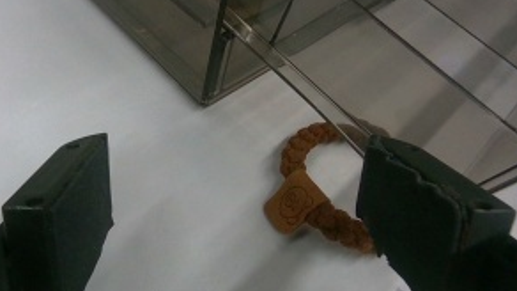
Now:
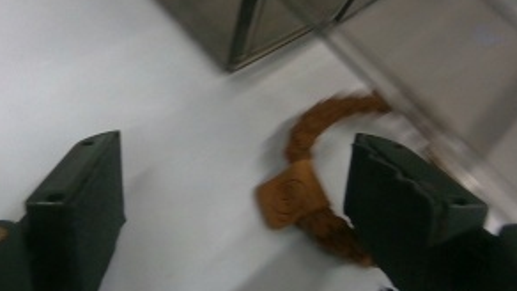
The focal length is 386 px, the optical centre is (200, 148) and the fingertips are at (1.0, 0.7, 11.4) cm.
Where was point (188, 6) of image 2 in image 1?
[164, 48]
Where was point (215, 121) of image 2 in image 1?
[194, 150]
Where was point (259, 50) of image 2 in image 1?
[228, 87]
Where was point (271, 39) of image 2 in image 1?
[238, 77]
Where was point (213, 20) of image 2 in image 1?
[186, 60]
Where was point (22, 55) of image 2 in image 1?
[11, 97]
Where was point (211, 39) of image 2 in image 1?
[186, 78]
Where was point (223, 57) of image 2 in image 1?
[198, 93]
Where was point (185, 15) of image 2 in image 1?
[161, 56]
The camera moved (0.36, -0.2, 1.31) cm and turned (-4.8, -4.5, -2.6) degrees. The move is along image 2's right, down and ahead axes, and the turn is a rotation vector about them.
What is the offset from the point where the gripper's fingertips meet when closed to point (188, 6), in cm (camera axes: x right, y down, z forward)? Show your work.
Same point in image 1: (164, 48)
Lens distortion: small
With the camera's turn undone = (164, 48) rotated by (4.8, 4.5, 2.6) degrees = (199, 12)
Shift in x = 199 - 188 = 11 px
Pixels from centre = 199 - 200 = -1 px
Depth = (focal length * move right - pixels from centre * move ahead) / shift = (386 * 0.36 - (-1) * 1.31) / 11 = (138.96 - (-1.31)) / 11 = 140.27 / 11 = 12.8 cm
Right of the camera = (x - centre x) * depth / focal length = (188 - 200) * 12.8 / 386 = -0.4 cm
Down from the camera = (y - centre y) * depth / focal length = (6 - 148) * 12.8 / 386 = -4.7 cm
From the fingertips = (right, down, depth) - fingertips = (-0.4, -4.7, 12.8) - (1.0, 0.7, 11.4) = (-1.4, -5.4, 1.4) cm
Between the fingers? no
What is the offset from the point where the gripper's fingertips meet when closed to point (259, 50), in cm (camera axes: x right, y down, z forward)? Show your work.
Same point in image 1: (228, 87)
Lens distortion: small
With the camera's turn undone = (228, 87) rotated by (4.8, 4.5, 2.6) degrees = (263, 55)
Shift in y = 55 - 50 = 5 px, too small to triangulate
Depth by eye ≈ 12.9 cm
Right of the camera = (x - centre x) * depth / focal length = (259 - 200) * 12.9 / 386 = 2.0 cm
Down from the camera = (y - centre y) * depth / focal length = (50 - 148) * 12.9 / 386 = -3.3 cm
From the fingertips = (right, down, depth) - fingertips = (2.0, -3.3, 12.9) - (1.0, 0.7, 11.4) = (1.0, -4.0, 1.5) cm
Between the fingers? no
